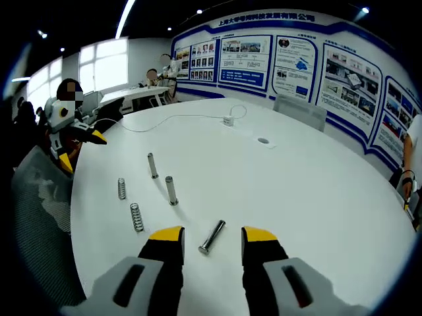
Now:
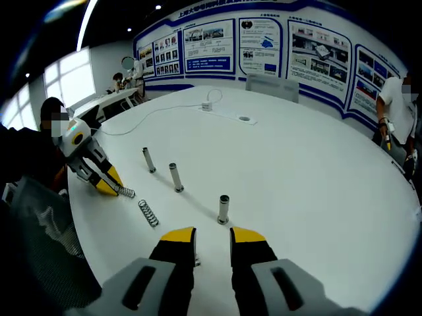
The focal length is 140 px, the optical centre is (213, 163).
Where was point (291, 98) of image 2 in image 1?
[316, 125]
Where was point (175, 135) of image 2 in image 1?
[187, 145]
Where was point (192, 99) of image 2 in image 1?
[215, 111]
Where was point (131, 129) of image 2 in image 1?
[149, 129]
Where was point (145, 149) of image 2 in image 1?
[150, 154]
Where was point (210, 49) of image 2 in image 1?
[245, 62]
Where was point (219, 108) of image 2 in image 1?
[240, 125]
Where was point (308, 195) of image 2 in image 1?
[307, 238]
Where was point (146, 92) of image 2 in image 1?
[177, 93]
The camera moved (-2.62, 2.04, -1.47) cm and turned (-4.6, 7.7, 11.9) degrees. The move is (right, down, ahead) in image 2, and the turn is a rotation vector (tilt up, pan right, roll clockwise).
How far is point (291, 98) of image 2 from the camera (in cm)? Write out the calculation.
Match in image 1: (316, 125)
Lens distortion: too large to triangulate
Depth ~ 85.3 cm
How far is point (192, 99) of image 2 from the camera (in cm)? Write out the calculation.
Match in image 1: (215, 111)
Lens distortion: too large to triangulate
Depth ~ 71.9 cm
